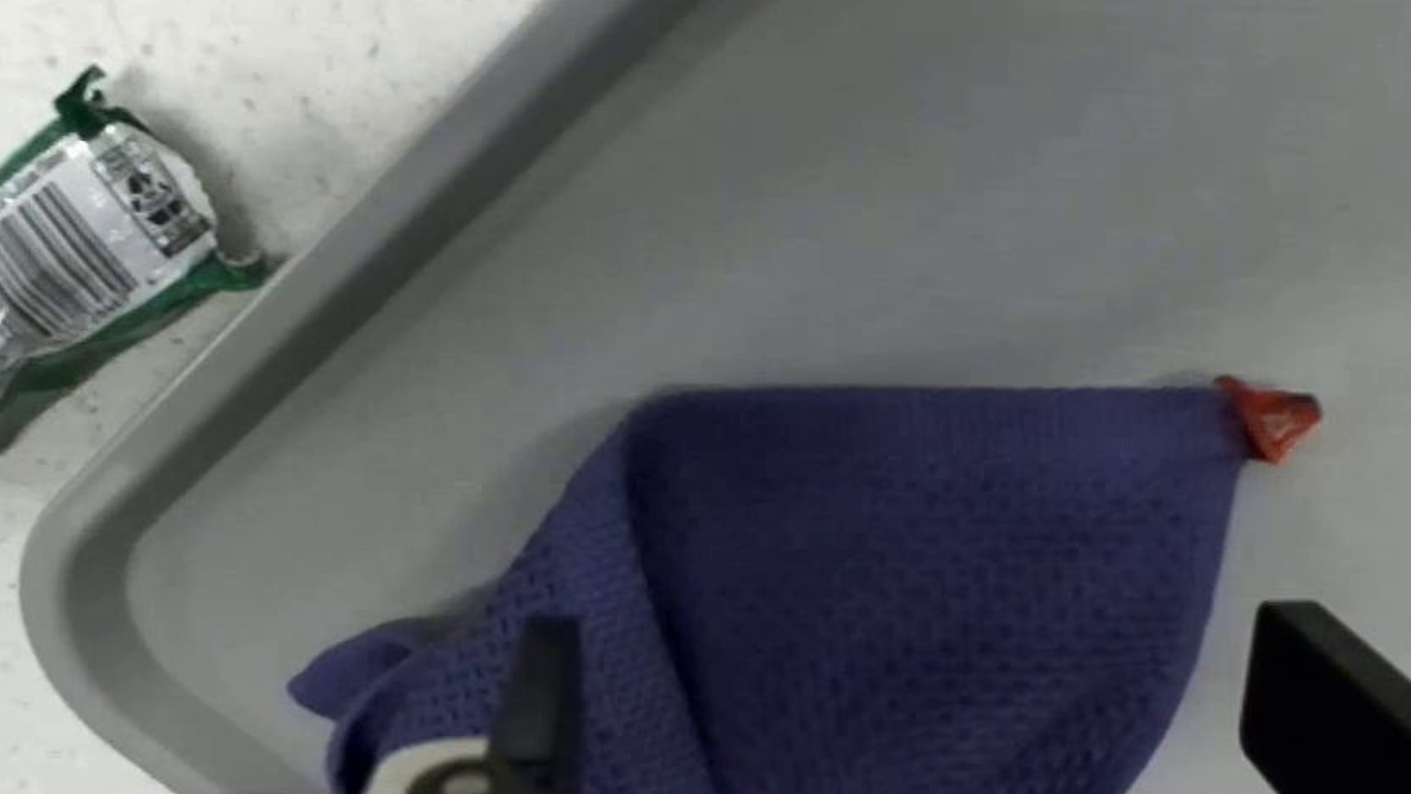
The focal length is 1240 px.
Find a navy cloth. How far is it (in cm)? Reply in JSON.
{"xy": [879, 577], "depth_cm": 25.8}
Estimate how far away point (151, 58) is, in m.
0.25
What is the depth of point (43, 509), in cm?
31.2
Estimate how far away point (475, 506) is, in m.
0.30
